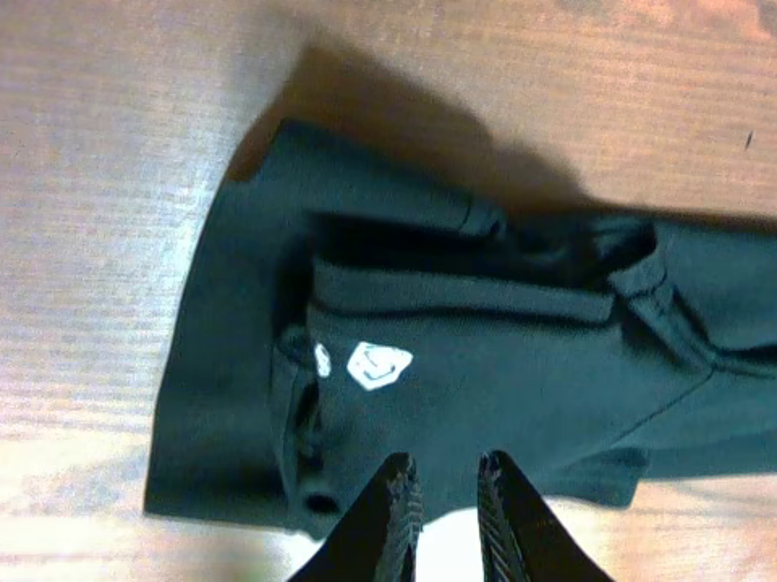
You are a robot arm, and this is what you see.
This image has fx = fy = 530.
What is the fingertip distance to the black garment at (624, 340)? Answer in a sentence.
The fingertips are 0.140m from the black garment at (624, 340).
